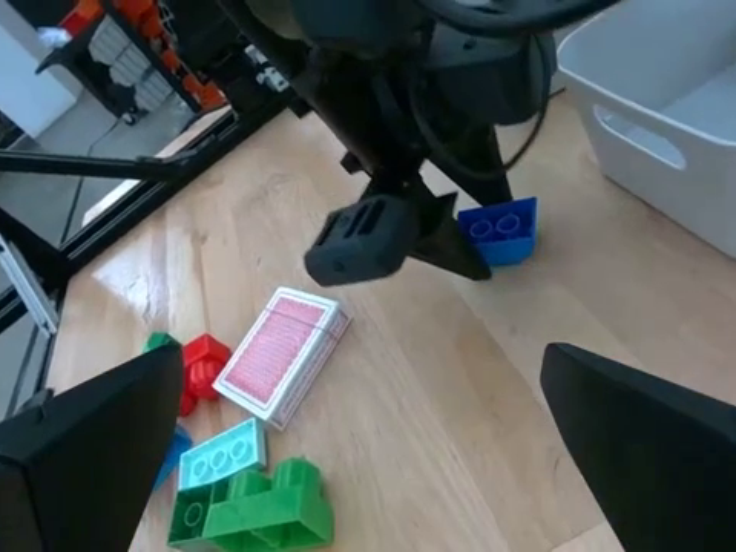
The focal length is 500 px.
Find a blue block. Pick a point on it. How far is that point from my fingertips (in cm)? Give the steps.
Where the fingertips would meet: at (361, 363), depth ≈ 10.9 cm
Blue block: at (500, 224), depth ≈ 29.1 cm
Ahead = object depth - fingertip depth = 29.1 - 10.9 = 18.2 cm
Right of the fingertips ≈ 10.0 cm
Down from the fingertips ≈ -5.1 cm
Distance = √(ahead² + right² + down²) = √(18.2² + 10.0² + (-5.1)²) = 21.4 cm
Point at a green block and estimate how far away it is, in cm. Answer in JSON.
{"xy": [272, 515], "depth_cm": 24.7}
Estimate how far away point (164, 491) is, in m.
0.34
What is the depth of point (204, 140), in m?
0.65
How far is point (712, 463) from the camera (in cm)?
6.5
